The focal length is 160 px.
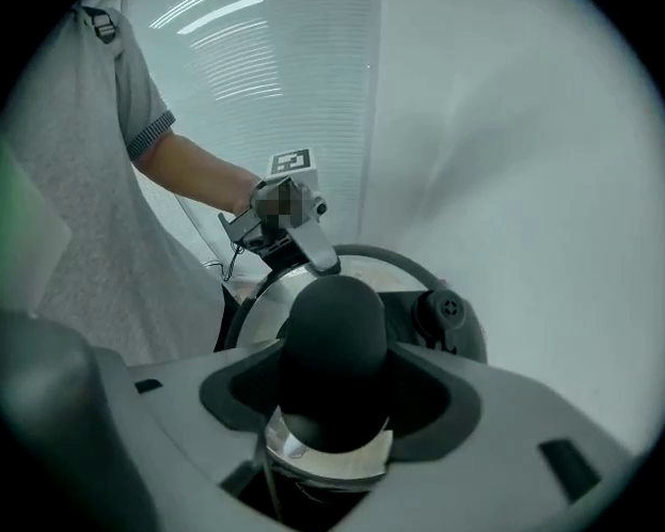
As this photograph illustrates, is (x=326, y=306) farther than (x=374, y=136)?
No

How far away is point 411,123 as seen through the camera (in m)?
0.438

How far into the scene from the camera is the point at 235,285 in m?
1.330

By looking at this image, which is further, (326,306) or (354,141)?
(354,141)

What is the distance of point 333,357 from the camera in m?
0.086

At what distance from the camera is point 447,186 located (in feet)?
1.548

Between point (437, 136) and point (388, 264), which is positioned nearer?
point (388, 264)

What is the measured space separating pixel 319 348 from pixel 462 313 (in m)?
0.113

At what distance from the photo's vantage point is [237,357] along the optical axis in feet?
0.239

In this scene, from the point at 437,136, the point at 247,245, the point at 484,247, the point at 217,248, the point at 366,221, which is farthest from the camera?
the point at 217,248

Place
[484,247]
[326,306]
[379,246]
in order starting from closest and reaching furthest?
1. [326,306]
2. [484,247]
3. [379,246]

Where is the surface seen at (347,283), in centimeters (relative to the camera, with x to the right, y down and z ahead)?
(1.0, 1.2, 10.6)

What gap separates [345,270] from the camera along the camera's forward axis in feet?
0.518

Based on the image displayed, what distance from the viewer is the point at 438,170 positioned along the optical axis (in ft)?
1.698

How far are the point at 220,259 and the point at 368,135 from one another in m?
1.336

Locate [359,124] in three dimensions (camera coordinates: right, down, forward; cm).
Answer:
(9.6, -52.3, 48.0)

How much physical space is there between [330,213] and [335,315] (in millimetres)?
756

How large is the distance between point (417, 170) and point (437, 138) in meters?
0.152

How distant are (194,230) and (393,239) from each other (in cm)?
134.2

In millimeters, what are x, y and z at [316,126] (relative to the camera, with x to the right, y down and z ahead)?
(-63, -523, 495)

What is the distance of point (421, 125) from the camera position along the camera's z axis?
436 mm

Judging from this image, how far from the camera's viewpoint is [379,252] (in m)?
0.157

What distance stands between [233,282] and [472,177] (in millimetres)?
1696
